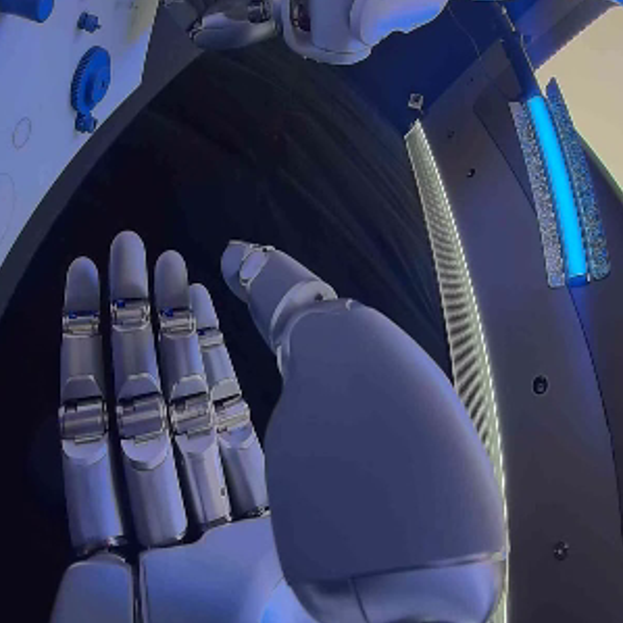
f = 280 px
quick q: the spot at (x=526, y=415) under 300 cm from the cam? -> Yes.
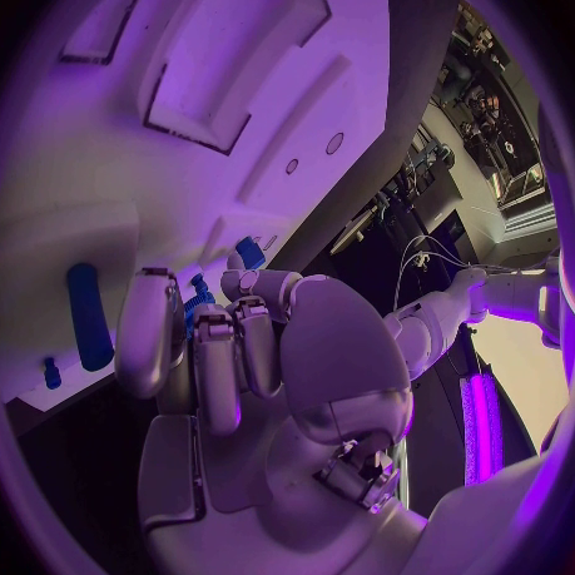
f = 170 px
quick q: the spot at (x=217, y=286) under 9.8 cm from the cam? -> No.
